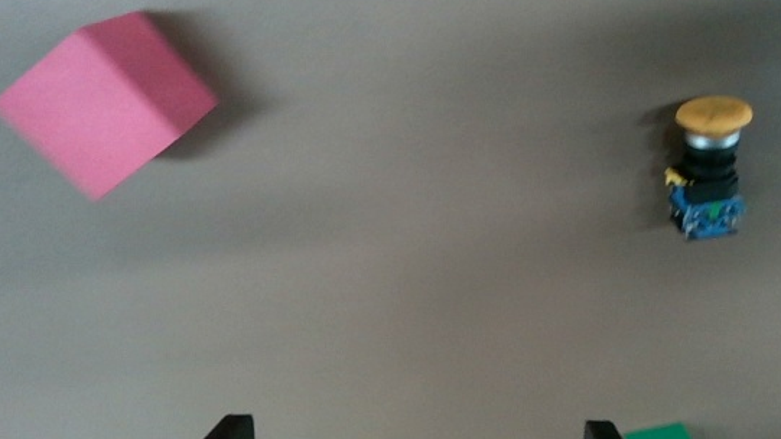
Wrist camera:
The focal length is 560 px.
Q: how wide the red cube at (106, 100) is? Use cm. Reply in plain English.
A: Approximately 8.0 centimeters.
Q: How far is the button at (706, 166) from where the picture was taken? Use cm. Reply in plain English.
A: 31.9 centimeters or so.
